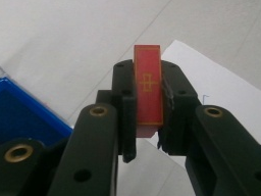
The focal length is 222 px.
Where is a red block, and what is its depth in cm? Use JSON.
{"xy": [148, 87], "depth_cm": 10.1}
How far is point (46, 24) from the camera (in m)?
0.220
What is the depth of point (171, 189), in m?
0.167
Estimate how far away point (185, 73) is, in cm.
21.1
